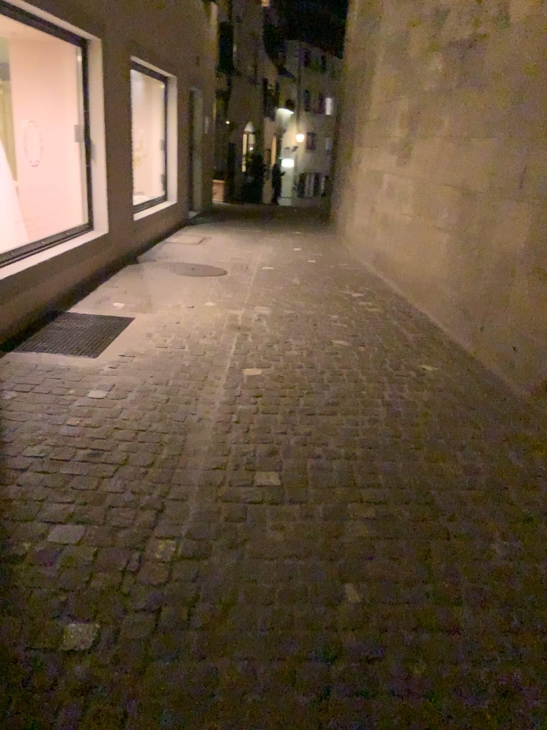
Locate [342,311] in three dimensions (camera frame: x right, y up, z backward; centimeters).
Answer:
(56, 38, -493)

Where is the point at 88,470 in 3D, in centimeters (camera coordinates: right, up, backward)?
(-76, -47, -250)

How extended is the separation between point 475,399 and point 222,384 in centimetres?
140

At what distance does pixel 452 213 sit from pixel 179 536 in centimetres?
344

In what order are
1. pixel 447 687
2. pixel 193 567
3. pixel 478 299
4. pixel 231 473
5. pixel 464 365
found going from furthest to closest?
pixel 478 299 > pixel 464 365 > pixel 231 473 > pixel 193 567 > pixel 447 687

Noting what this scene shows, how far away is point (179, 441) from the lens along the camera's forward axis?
2777 millimetres

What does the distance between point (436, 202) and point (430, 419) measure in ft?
8.18

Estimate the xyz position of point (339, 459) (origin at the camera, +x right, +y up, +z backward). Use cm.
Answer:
(29, -45, -268)

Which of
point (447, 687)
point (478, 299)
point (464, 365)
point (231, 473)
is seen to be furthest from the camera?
point (478, 299)

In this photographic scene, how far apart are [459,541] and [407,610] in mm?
418

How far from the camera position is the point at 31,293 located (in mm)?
4223

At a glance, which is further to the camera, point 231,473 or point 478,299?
point 478,299

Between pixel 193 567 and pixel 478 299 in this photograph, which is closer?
pixel 193 567

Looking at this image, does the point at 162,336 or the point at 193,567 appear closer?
the point at 193,567

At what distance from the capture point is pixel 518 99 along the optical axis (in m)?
3.68

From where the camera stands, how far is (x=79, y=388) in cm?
328

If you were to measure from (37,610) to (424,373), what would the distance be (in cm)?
257

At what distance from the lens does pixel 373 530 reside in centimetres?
220

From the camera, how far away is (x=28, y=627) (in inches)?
67.2

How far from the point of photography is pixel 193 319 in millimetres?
4559

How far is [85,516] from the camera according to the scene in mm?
2211

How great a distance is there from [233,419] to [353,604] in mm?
1329

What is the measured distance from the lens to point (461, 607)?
6.06 feet
